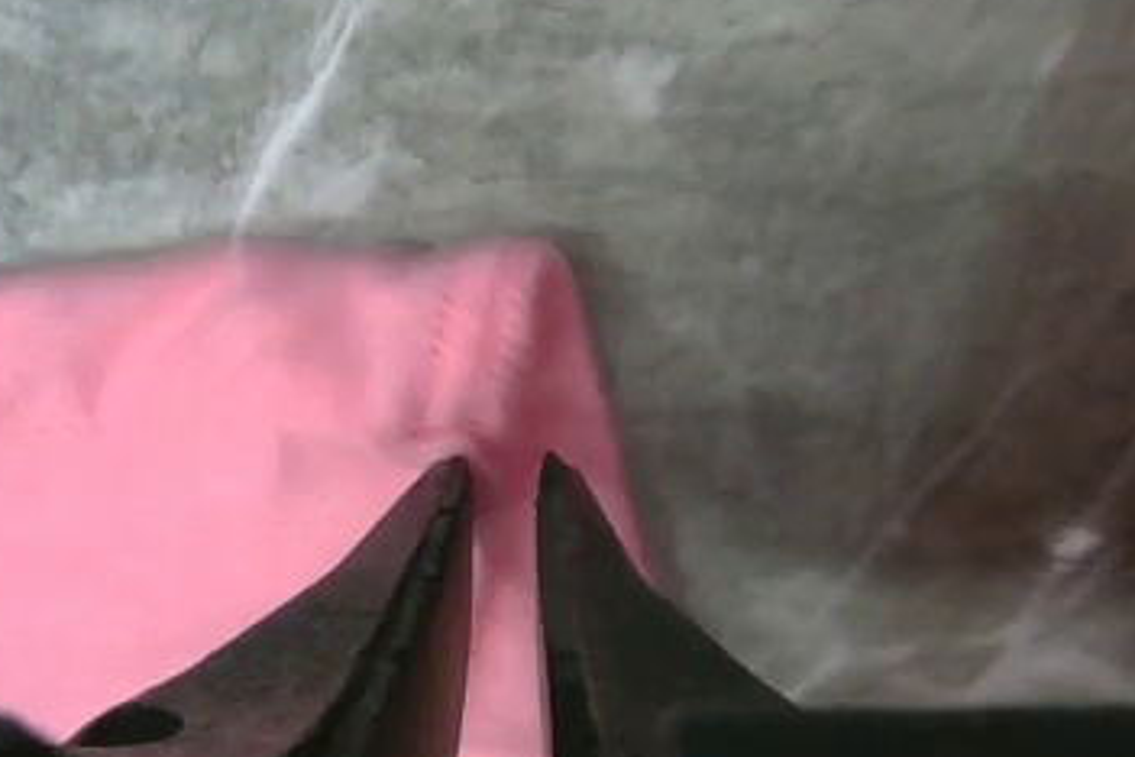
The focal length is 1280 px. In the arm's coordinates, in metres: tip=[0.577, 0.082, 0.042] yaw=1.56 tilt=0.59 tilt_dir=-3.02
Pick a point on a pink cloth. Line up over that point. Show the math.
Pink cloth: at (21, 493)
Where the gripper would land: (517, 437)
Offset right in the image ≈ -0.072 m
Offset up in the image ≈ -0.013 m
Image right, in the arm's axes = (cos(yaw), sin(yaw)) = (cos(1.56), sin(1.56)) = (0.011, 1.000)
Image up, in the arm's axes = (-sin(yaw), cos(yaw)) = (-1.000, 0.011)
Move = offset right × image right + offset up × image up = -0.072 × (0.011, 1.000) + (-0.013) × (-1.000, 0.011) = (0.012, -0.072) m
Goal = tip + move = (0.577, 0.082) + (0.012, -0.072) = (0.589, 0.010) m
Length of the move = √(0.012² + (-0.072)²) = 0.073 m
Lined up already (within 0.02 m)? 0.073 ≥ 0.02, so no
